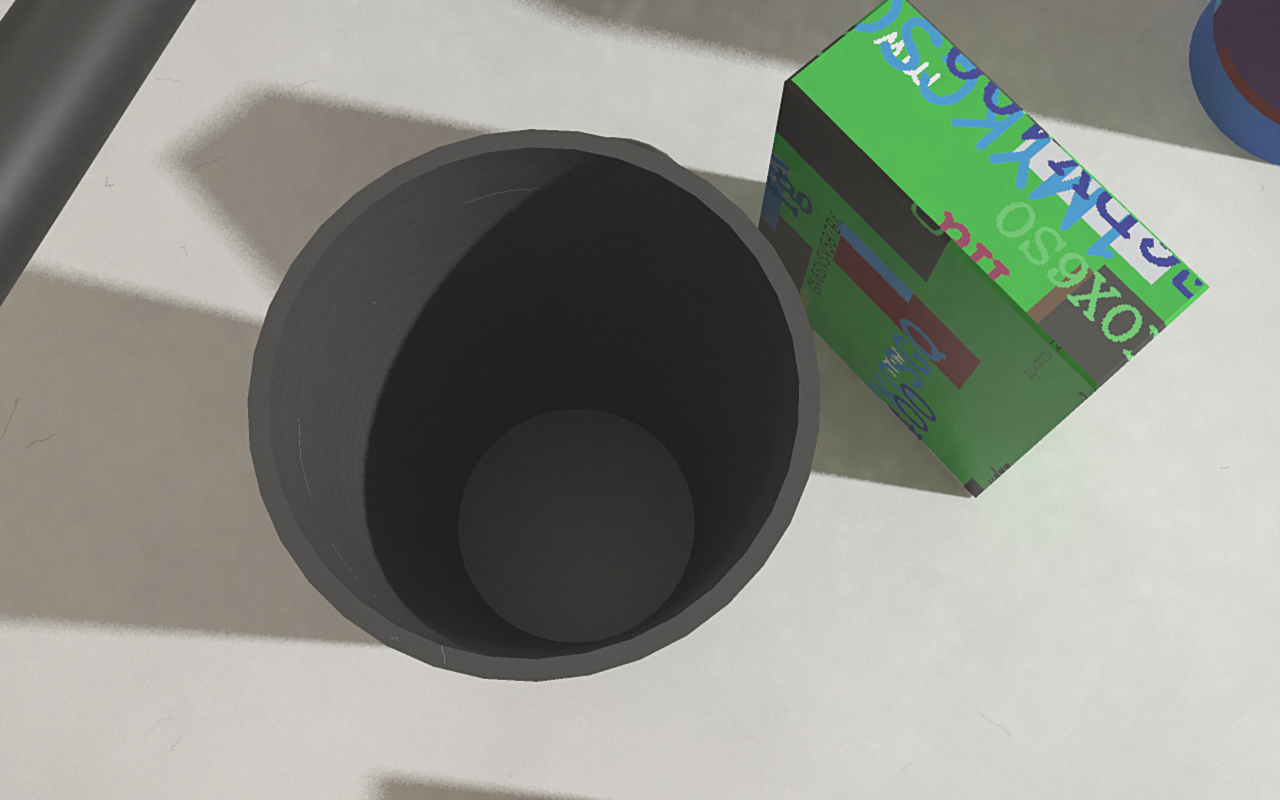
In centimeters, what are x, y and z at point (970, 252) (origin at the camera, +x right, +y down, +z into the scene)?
(5.4, -2.4, 22.3)

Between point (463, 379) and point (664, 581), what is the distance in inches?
2.49

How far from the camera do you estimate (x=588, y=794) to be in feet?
0.93

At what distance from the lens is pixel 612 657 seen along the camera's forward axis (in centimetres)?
18.5

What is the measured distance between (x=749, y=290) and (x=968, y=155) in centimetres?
4.8

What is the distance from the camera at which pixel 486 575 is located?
0.29 m

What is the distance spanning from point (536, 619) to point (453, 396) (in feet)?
0.18

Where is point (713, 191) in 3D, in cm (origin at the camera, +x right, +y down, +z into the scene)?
(1.1, -3.1, 20.3)

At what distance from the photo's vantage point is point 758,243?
0.658 ft

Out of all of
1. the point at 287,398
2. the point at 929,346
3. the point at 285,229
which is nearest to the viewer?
the point at 287,398

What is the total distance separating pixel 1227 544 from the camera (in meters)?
0.30

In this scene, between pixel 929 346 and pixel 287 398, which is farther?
pixel 929 346

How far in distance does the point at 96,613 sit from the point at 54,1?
142 mm

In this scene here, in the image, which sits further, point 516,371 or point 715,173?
point 715,173

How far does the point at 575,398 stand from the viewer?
29.7 cm

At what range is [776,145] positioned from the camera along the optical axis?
254 millimetres

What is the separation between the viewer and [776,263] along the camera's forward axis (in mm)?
200
